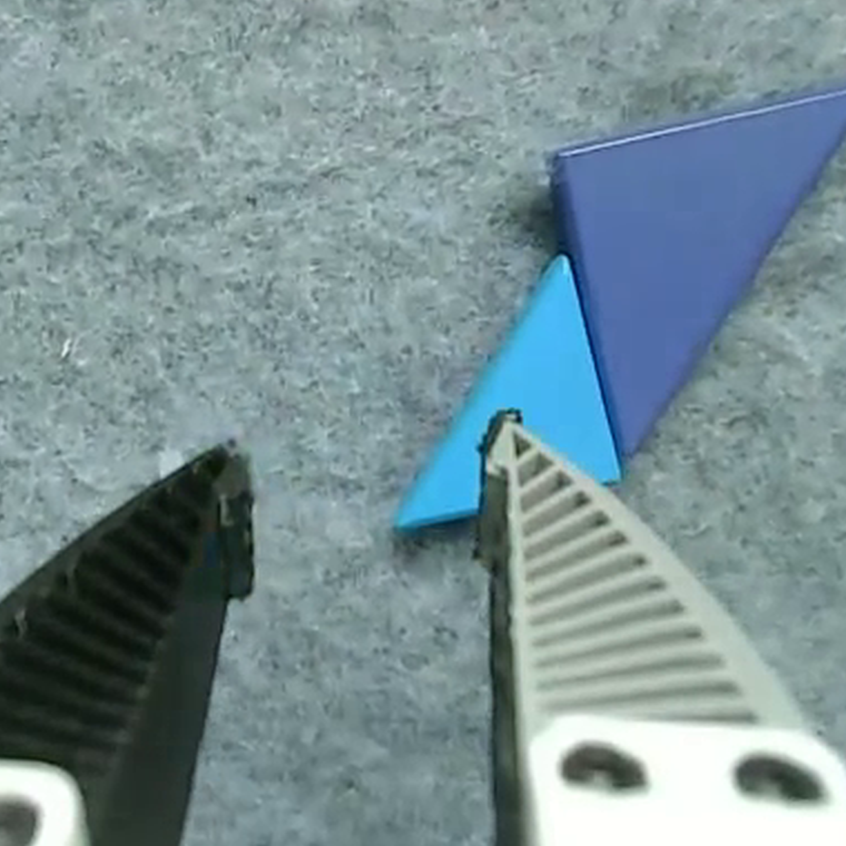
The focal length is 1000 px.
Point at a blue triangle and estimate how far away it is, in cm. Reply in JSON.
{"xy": [673, 212], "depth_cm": 14.6}
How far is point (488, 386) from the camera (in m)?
0.149
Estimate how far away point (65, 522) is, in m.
0.162
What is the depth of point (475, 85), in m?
0.157
